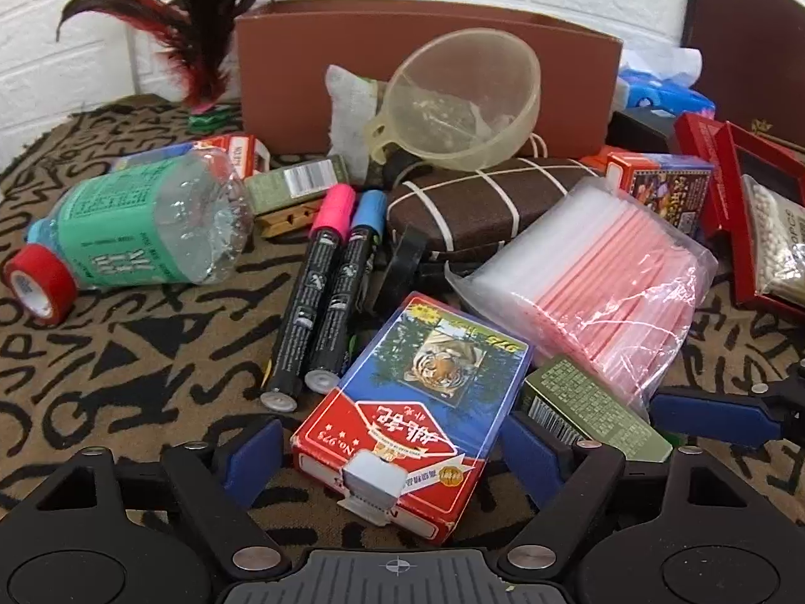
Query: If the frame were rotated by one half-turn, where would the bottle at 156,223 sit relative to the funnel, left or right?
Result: right
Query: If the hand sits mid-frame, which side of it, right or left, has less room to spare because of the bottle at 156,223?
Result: left
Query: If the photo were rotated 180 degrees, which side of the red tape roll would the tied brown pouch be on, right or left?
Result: left
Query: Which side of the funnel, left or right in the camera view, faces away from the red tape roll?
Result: right
